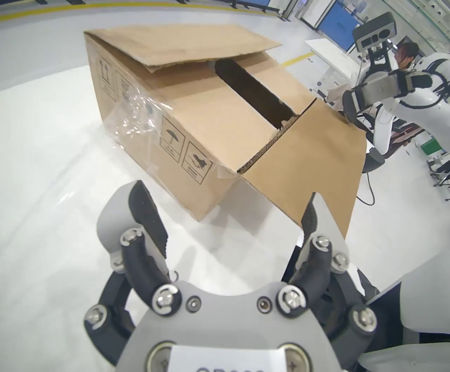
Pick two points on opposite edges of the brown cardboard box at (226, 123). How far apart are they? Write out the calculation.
Real size ≈ 45.2 cm
Endpoints: (100, 110), (364, 138)
Size in the image = sqrt((364 - 100)^2 + (138 - 110)^2) = 265 px
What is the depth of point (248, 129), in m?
0.204
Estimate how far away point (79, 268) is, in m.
0.203
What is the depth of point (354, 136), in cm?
28.7
